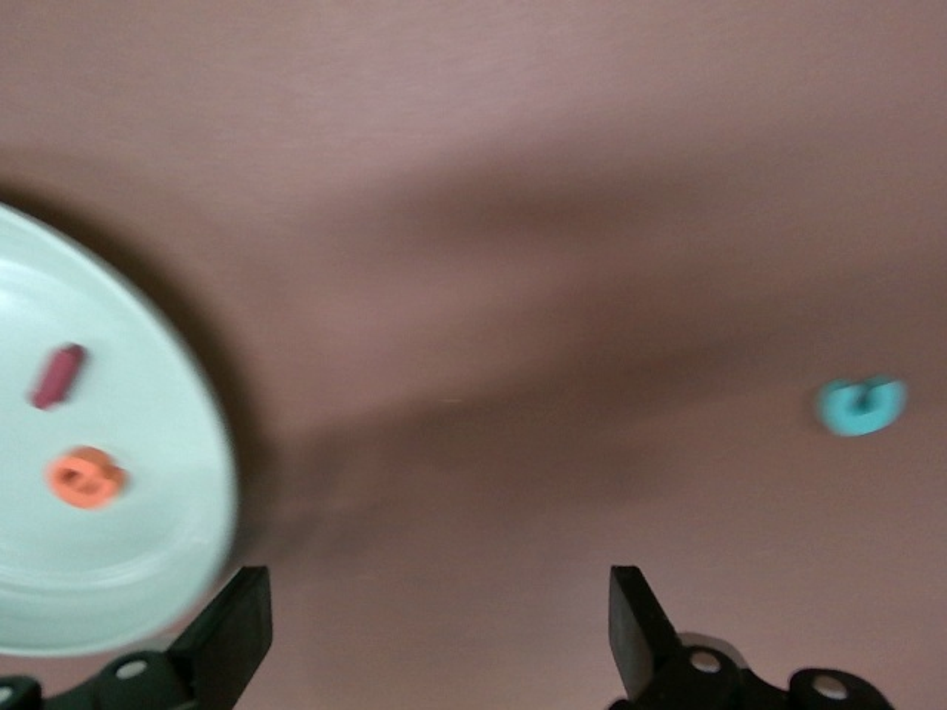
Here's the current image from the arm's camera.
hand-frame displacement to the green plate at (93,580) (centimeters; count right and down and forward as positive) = [-15.7, 4.0, 8.0]
